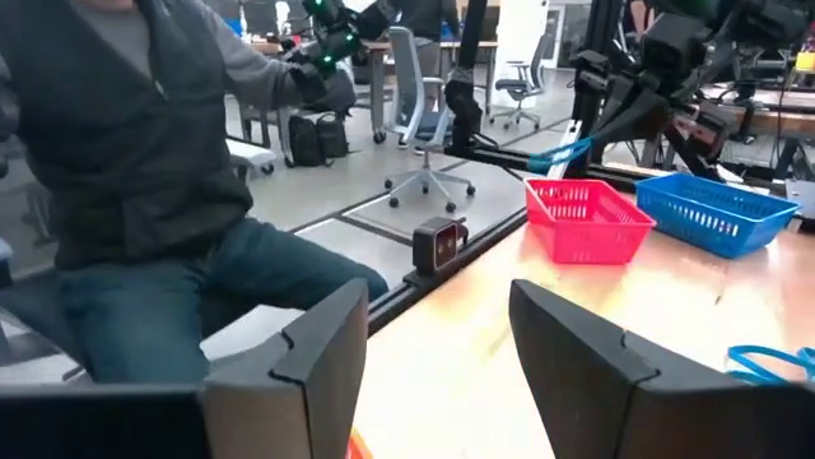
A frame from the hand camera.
1. How far must the arm move sideways so the gripper is aligned with the red basket at <590, 225>? Roughly is fine. Tell me briefly.
Around 7 in right.
2. Let me know the depth of the red basket at <590, 225>. Roughly is fine. Tell me briefly.
It's about 18 in away.
